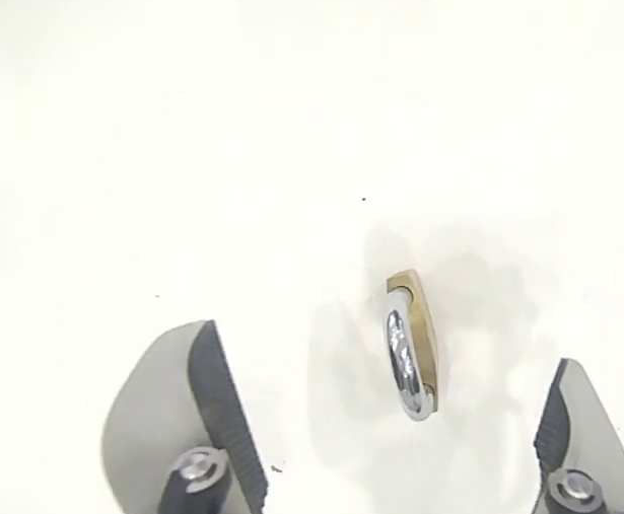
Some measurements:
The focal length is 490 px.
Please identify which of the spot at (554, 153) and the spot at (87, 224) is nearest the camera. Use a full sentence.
Of the spot at (554, 153) and the spot at (87, 224), the one in front from the camera's view is the spot at (554, 153).
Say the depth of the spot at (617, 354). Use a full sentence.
The depth at the spot at (617, 354) is 158 mm.
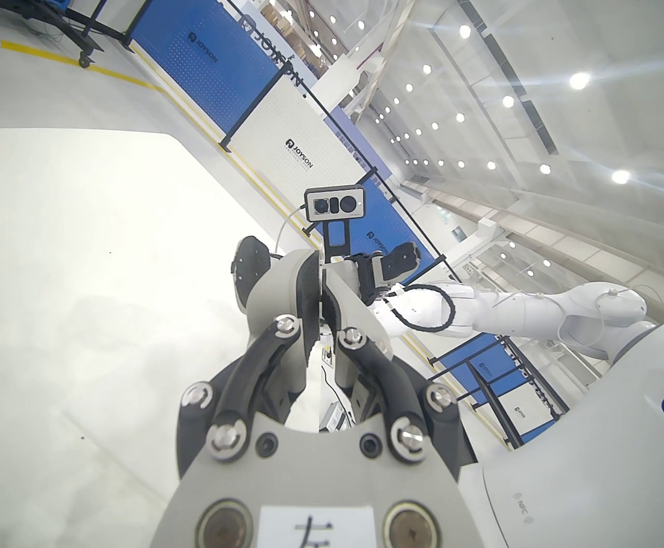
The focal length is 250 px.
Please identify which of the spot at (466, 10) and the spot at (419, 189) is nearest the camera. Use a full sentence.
Of the spot at (466, 10) and the spot at (419, 189), the one in front from the camera's view is the spot at (466, 10).
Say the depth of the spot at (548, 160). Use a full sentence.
The depth at the spot at (548, 160) is 3807 mm.
